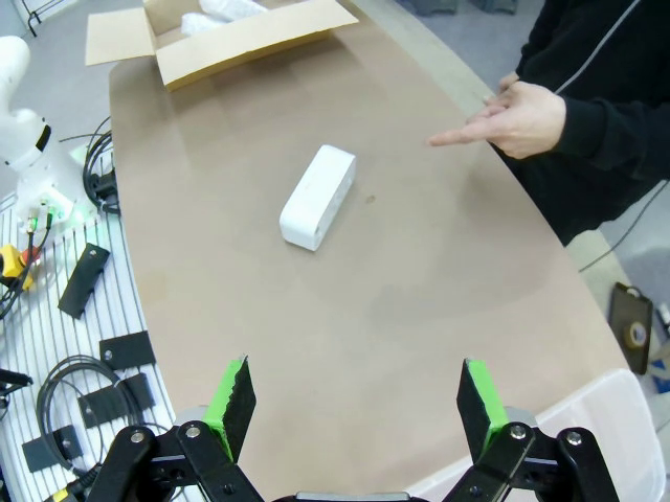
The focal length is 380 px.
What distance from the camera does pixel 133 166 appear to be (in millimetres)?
570

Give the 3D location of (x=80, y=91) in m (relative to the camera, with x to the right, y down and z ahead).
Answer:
(-1.651, -1.085, 1.902)

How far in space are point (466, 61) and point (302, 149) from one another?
189.9 centimetres

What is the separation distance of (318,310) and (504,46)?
7.988ft

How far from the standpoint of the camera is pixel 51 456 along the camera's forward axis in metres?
0.48

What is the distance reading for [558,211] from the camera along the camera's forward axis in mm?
676

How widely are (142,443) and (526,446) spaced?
103 millimetres

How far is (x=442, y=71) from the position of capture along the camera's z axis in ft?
6.22

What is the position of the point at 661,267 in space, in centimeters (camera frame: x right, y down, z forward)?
(172.1, 4.4, 147.9)

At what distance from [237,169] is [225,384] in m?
0.49

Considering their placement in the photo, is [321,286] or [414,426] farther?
[321,286]

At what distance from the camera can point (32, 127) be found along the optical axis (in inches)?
20.05

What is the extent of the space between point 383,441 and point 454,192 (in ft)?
1.20

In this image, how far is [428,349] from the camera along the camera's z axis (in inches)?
17.95

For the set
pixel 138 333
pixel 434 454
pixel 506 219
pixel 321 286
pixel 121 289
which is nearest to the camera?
pixel 434 454

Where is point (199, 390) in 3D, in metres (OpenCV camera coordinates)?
(-0.168, 0.163, 0.433)

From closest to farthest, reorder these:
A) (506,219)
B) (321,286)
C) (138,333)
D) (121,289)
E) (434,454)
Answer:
(434,454) < (321,286) < (506,219) < (138,333) < (121,289)

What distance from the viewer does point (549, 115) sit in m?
0.33

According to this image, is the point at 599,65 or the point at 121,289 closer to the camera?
the point at 599,65

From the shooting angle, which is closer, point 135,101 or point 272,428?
point 272,428

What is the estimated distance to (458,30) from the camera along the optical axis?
82.42 inches

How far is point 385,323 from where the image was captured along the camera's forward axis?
0.47 metres

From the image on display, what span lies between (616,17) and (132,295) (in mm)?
921
